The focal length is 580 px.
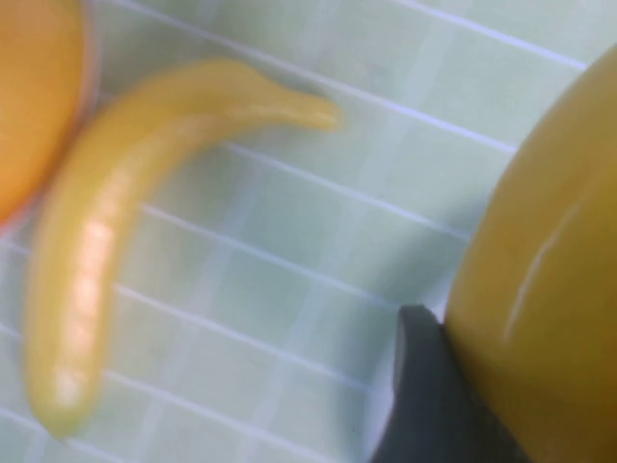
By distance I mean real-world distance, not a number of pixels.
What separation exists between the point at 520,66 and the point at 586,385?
198 millimetres

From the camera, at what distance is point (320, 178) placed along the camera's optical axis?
0.812ft

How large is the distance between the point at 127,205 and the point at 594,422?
0.198 m

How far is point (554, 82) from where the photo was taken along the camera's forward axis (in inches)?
9.86

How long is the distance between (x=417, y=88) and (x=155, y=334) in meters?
0.157

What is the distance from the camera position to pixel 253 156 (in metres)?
0.249

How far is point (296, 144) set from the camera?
247mm

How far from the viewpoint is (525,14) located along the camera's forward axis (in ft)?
0.802

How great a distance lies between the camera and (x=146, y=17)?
241 mm

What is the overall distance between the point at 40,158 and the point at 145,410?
4.78 inches

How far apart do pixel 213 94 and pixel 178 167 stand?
39 millimetres

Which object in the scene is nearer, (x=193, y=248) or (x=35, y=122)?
(x=35, y=122)

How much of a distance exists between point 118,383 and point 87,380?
0.065ft

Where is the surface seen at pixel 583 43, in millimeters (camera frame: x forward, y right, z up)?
(246, 119, 82)

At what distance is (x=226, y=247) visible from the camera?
0.255 meters

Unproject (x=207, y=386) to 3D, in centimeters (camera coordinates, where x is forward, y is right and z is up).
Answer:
(26.5, -4.2, -6.7)

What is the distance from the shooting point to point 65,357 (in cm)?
24.5

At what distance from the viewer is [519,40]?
0.249 meters

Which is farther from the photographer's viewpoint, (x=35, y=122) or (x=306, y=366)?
(x=306, y=366)

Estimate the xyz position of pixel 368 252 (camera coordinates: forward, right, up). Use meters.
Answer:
(0.248, 0.029, -0.006)
